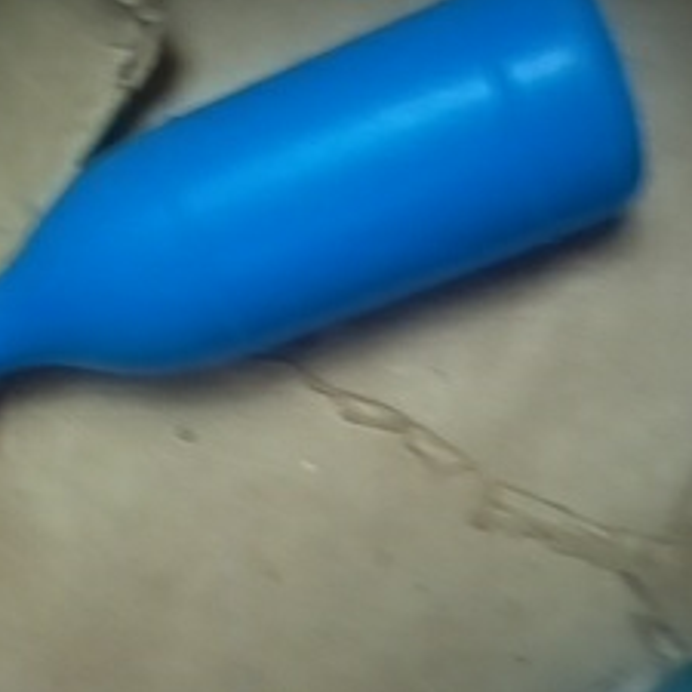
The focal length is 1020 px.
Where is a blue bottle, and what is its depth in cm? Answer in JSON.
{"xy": [465, 136], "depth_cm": 12.0}
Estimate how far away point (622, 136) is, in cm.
11.8
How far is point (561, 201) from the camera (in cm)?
12.4
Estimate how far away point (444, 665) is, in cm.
14.7
